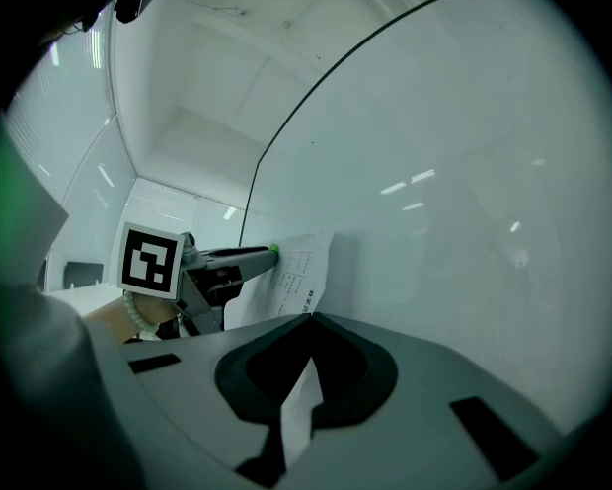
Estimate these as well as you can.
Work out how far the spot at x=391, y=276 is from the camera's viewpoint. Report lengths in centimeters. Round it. approximately 9 cm
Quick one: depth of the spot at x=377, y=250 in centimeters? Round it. approximately 10 cm
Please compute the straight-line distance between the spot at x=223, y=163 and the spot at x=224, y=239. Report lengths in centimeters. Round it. approximately 136 cm
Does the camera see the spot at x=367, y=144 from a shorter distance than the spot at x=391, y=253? no
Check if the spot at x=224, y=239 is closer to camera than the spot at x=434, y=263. no
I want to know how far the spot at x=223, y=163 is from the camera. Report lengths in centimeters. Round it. approximately 227 cm
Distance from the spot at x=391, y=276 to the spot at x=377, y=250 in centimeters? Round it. approximately 2 cm
